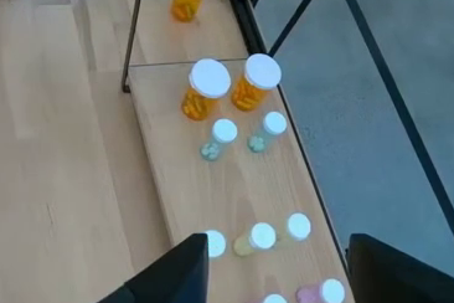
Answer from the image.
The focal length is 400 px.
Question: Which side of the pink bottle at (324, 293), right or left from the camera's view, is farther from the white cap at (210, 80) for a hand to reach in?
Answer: right

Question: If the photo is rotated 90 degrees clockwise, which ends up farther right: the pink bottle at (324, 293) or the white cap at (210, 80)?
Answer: the white cap

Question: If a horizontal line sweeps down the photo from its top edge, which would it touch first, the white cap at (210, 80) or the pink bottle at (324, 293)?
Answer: the white cap

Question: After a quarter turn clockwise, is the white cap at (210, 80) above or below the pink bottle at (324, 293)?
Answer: above

